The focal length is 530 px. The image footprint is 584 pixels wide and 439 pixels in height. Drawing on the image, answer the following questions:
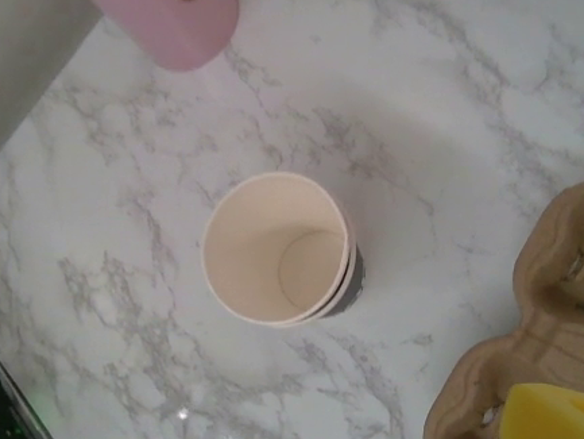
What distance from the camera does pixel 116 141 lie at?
0.514 m

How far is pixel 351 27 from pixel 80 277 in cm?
33.7

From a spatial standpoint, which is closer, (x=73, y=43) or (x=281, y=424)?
(x=281, y=424)

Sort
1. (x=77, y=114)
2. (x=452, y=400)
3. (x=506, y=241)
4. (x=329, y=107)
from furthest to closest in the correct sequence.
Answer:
(x=77, y=114) > (x=329, y=107) > (x=506, y=241) > (x=452, y=400)

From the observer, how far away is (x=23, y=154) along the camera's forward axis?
55.0cm

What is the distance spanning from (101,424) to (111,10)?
350 millimetres

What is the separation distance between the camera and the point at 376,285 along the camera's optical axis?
1.325ft

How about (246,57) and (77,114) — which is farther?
(77,114)

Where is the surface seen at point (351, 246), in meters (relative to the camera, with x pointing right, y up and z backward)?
(0.032, -0.015, -0.297)

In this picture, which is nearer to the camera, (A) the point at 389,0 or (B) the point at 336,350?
(B) the point at 336,350

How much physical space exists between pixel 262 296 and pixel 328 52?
0.752ft

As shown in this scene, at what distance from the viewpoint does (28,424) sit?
468 mm

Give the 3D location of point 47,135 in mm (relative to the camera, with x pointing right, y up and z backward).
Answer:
(-262, 90, -545)

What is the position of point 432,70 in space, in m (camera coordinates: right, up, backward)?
(0.111, 0.118, -0.431)

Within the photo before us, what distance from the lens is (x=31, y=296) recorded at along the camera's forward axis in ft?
1.644

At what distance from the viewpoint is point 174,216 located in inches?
18.58

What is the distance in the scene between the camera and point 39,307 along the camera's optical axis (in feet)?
1.625

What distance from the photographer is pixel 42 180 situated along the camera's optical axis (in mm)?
533

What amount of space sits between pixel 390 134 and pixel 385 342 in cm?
16.0

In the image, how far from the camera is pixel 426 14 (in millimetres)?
444

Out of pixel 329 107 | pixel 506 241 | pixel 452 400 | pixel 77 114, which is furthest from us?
pixel 77 114

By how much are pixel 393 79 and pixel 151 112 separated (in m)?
0.230

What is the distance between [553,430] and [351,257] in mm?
217
